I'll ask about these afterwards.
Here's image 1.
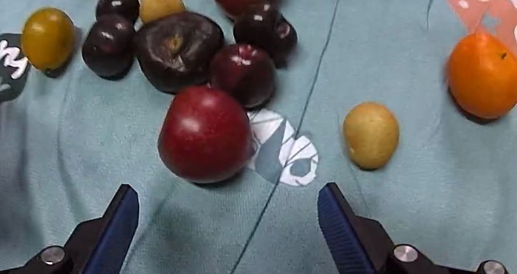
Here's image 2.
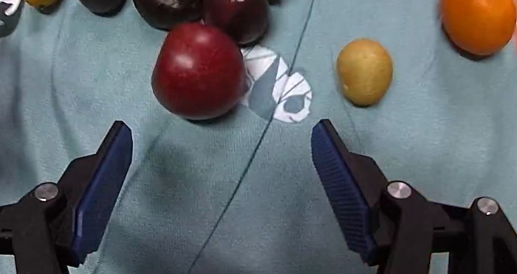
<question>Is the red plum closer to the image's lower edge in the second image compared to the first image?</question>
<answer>No</answer>
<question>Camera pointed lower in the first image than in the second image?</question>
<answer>No</answer>
